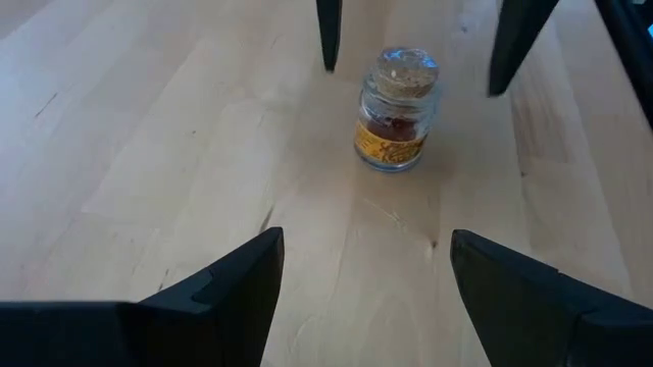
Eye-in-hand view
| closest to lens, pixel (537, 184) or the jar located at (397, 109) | The jar located at (397, 109) |
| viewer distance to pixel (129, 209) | 174 mm |
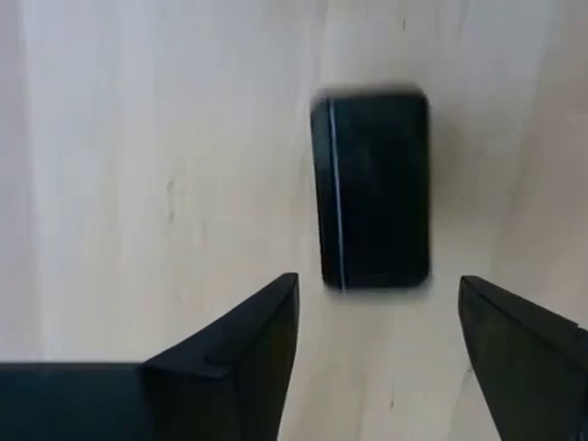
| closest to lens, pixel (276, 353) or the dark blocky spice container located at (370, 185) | Pixel (276, 353) |
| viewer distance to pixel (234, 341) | 68 mm |
